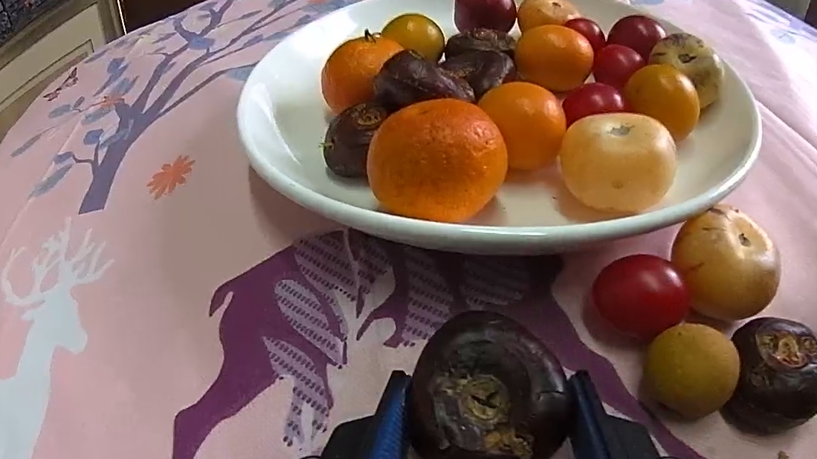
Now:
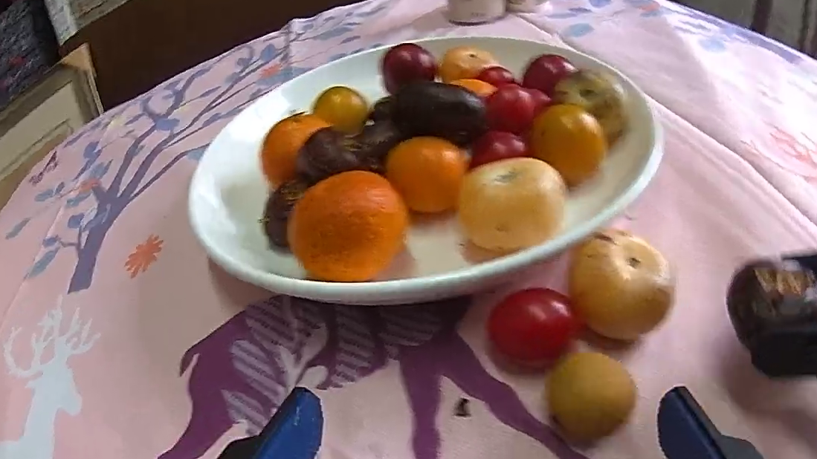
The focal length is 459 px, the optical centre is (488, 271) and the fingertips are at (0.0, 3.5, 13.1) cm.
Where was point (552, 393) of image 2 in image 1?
[650, 371]
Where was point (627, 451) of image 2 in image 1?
[723, 439]
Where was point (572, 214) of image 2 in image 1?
[677, 181]
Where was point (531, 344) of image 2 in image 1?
[641, 315]
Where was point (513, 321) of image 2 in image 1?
[621, 288]
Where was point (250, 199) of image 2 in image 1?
[308, 121]
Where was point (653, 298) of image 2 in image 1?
[761, 281]
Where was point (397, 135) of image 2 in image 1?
[480, 72]
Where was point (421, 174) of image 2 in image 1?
[514, 115]
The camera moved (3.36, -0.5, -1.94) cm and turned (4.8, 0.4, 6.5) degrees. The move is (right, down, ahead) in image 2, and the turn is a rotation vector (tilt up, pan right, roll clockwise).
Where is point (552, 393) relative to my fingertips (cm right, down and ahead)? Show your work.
Same point in image 1: (650, 371)
Lens distortion: too large to triangulate
Depth ≈ 13.7 cm
Right of the camera ≈ 2.0 cm
Down from the camera ≈ 3.8 cm
Offset = (right, down, depth) − fingertips = (2.0, 3.8, 13.7) − (0.0, 3.5, 13.1) = (2.0, 0.3, 0.6) cm
Between the fingers? maybe
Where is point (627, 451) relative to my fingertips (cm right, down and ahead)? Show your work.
Same point in image 1: (723, 439)
Lens distortion: too large to triangulate
Depth ≈ 13.7 cm
Right of the camera ≈ 4.6 cm
Down from the camera ≈ 5.9 cm
Offset = (right, down, depth) − fingertips = (4.6, 5.9, 13.7) − (0.0, 3.5, 13.1) = (4.6, 2.4, 0.6) cm
Between the fingers? no
